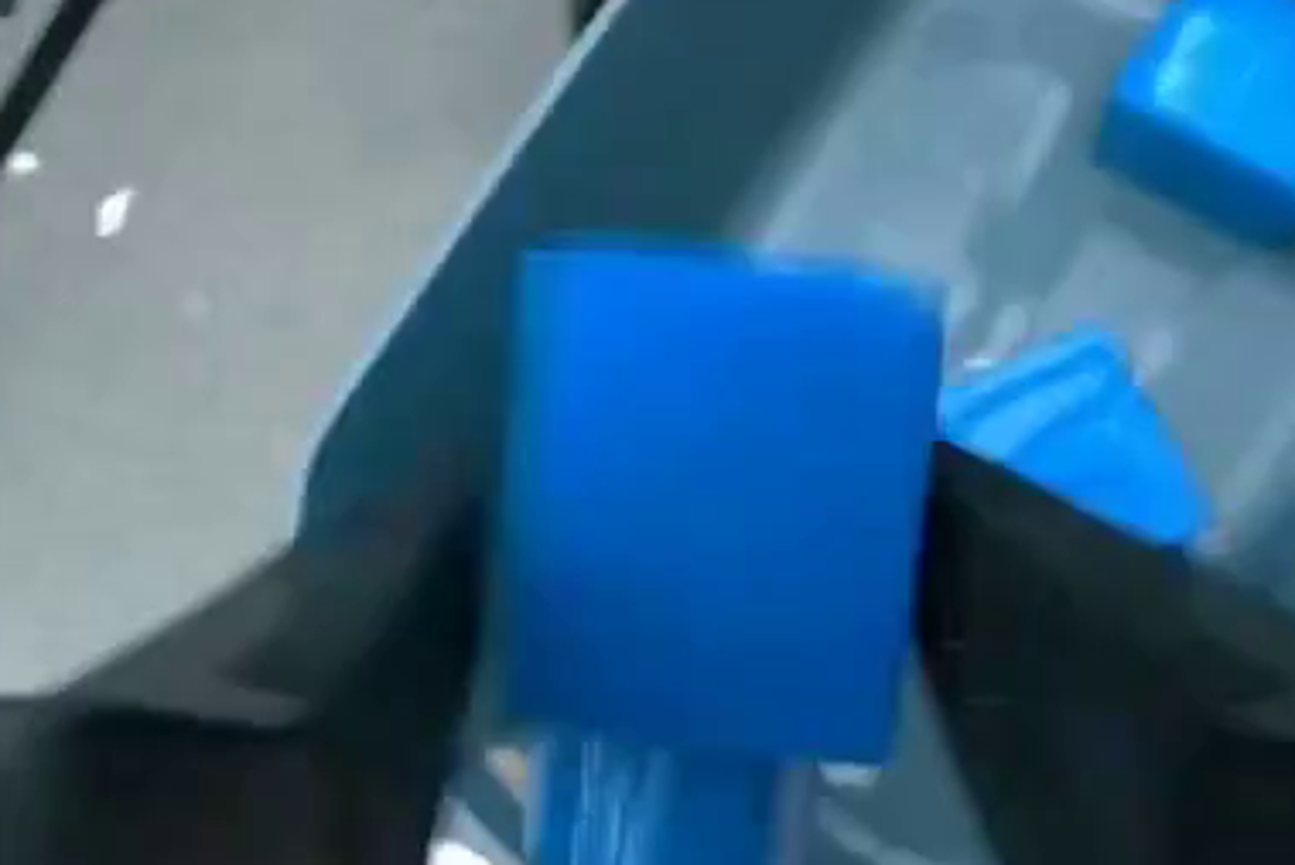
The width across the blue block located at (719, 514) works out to 3.4 centimeters.
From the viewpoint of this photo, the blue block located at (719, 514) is 9.0 centimeters away.
